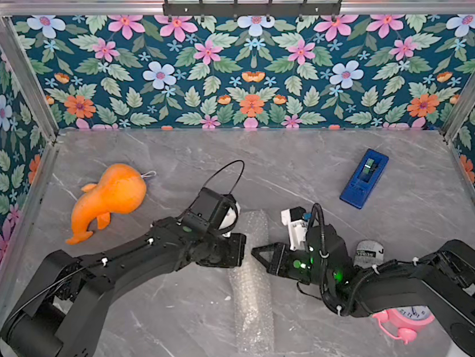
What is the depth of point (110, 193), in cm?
100.0
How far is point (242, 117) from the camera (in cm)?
123.4
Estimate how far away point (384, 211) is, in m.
1.056
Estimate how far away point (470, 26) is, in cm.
101.1
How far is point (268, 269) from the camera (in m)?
0.826
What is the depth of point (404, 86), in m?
1.153
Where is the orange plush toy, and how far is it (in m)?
(121, 189), 0.999 m
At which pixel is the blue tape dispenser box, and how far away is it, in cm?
(356, 193), 102.5 cm
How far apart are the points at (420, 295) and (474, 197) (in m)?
0.752
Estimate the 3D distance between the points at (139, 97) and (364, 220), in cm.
68.7
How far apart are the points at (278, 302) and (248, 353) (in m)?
0.127
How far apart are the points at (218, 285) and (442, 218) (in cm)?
58.6
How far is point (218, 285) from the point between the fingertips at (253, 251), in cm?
11.0
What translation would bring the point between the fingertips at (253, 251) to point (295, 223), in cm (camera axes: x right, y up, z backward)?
8.4, 6.8, 5.2
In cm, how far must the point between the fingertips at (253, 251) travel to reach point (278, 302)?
12.2
